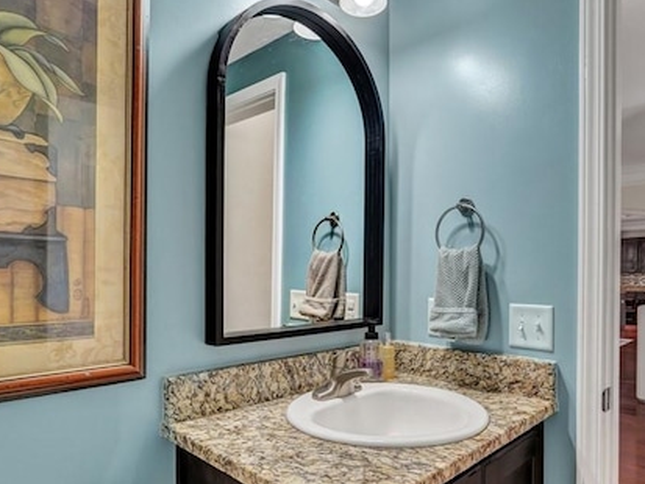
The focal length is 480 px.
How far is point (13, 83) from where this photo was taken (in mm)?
947

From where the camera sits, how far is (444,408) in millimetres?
1219

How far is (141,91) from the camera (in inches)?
42.9

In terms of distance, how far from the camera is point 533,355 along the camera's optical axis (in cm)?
127

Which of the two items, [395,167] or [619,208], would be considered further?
[395,167]

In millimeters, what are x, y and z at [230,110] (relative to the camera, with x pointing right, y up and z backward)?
(-229, 331, -1253)

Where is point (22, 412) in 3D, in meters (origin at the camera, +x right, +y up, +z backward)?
(-0.55, -0.32, -0.91)

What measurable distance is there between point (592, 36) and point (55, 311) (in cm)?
141

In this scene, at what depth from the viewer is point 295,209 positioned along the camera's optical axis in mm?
1435

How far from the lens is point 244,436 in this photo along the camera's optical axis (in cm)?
99

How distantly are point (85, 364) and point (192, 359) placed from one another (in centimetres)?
24

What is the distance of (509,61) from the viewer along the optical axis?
4.50ft

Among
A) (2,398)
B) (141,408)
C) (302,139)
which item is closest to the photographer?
(2,398)

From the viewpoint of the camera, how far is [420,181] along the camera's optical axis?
5.17 ft

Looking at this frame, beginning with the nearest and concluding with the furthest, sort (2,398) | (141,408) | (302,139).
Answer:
1. (2,398)
2. (141,408)
3. (302,139)

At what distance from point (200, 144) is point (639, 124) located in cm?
424

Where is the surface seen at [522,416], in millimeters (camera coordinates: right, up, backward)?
(480, -417, -1087)

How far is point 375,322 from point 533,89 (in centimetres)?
84

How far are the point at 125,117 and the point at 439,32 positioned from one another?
3.32 ft

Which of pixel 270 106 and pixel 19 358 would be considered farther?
pixel 270 106

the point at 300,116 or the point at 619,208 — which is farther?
the point at 300,116

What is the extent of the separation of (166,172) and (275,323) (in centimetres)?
49

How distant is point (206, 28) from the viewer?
1.22 m
